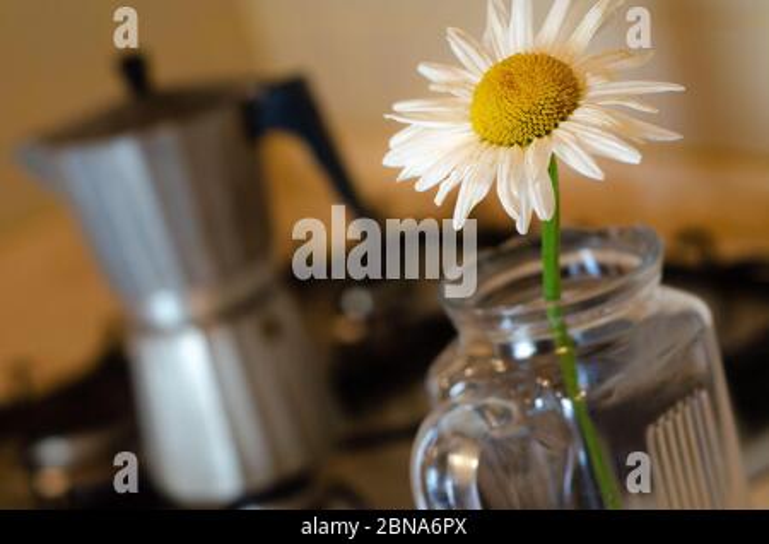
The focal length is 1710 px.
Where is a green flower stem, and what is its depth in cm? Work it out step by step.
Pixel: (569, 349)
Endpoints: (552, 158), (607, 507)
Size in pixels = √((607 − 552)² + (507 − 158)²) = 353 px
Physical size ≈ 8.6 cm
Depth = focal length × physical size ÷ size in pixels = 1710 × 8.6 ÷ 353 = 41.7 cm
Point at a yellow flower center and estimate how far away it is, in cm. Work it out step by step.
Pixel: (523, 100)
Endpoints: (472, 124), (573, 74)
Size in pixels = √((573 − 472)² + (124 − 74)²) = 113 px
Physical size ≈ 2.4 cm
Depth = focal length × physical size ÷ size in pixels = 1710 × 2.4 ÷ 113 = 36.3 cm
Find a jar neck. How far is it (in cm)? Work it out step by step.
Pixel: (583, 284)
Endpoints: (448, 313), (662, 254)
Size in pixels = √((662 − 448)² + (313 − 254)²) = 222 px
Physical size ≈ 5.7 cm
Depth = focal length × physical size ÷ size in pixels = 1710 × 5.7 ÷ 222 = 43.9 cm
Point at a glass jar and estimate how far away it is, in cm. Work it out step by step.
Pixel: (617, 382)
Endpoints: (433, 402), (723, 375)
Size in pixels = √((723 − 433)² + (402 − 375)²) = 291 px
Physical size ≈ 7.3 cm
Depth = focal length × physical size ÷ size in pixels = 1710 × 7.3 ÷ 291 = 42.9 cm
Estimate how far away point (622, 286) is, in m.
0.417
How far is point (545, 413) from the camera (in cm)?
42.0
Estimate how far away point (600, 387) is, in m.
0.421
